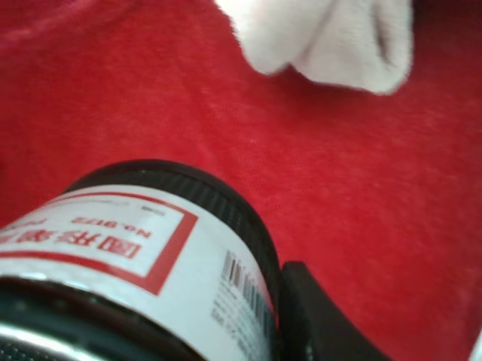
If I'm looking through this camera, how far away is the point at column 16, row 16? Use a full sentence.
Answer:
Relative to the camera, the point at column 16, row 16 sits at a depth of 0.312 m.
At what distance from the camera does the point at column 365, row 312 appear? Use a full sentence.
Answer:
Looking through the camera, the point at column 365, row 312 is about 0.351 m away.
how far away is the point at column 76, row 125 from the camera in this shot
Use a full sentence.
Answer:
The camera sees the point at column 76, row 125 at a depth of 0.330 m.
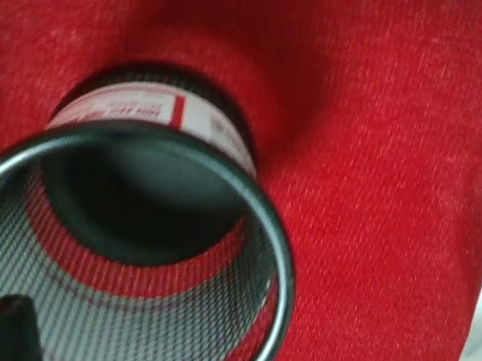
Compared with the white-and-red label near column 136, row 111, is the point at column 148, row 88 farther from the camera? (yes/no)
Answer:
yes
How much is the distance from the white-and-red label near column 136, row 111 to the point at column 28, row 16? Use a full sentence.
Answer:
As the crow flies, the white-and-red label near column 136, row 111 to the point at column 28, row 16 is 0.091 m.
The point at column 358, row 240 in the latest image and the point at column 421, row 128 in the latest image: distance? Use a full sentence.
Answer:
The straight-line distance between the point at column 358, row 240 in the latest image and the point at column 421, row 128 in the latest image is 0.055 m.
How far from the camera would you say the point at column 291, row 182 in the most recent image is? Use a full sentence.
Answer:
The image puts the point at column 291, row 182 in the most recent image at a depth of 0.262 m.
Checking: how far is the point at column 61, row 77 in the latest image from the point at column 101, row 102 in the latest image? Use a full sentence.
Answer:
The Euclidean distance from the point at column 61, row 77 in the latest image to the point at column 101, row 102 in the latest image measures 0.067 m.
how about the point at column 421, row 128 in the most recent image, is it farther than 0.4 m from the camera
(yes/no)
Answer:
no
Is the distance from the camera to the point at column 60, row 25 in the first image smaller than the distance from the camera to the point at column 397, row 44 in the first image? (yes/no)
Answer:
no
